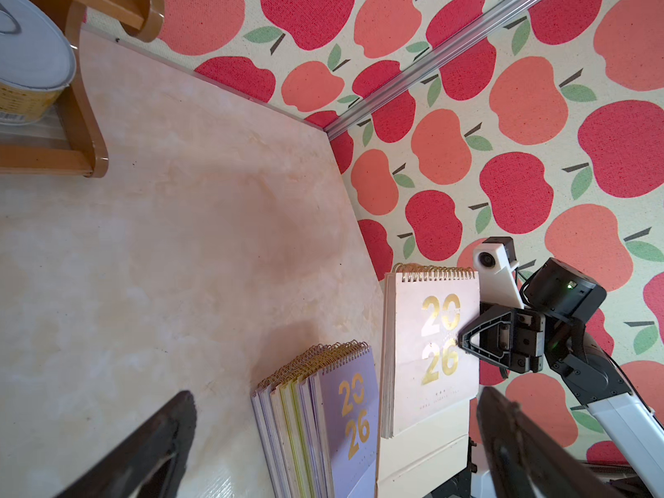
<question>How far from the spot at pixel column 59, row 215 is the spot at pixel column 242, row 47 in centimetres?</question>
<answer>around 38.7 centimetres</answer>
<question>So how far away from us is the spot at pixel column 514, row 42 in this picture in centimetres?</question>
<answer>around 63.7 centimetres</answer>
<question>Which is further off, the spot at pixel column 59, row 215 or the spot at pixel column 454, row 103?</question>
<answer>the spot at pixel column 454, row 103</answer>
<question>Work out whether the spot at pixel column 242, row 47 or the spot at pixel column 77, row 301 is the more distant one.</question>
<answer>the spot at pixel column 242, row 47</answer>
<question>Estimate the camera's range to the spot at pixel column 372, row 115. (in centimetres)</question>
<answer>around 82.0 centimetres</answer>
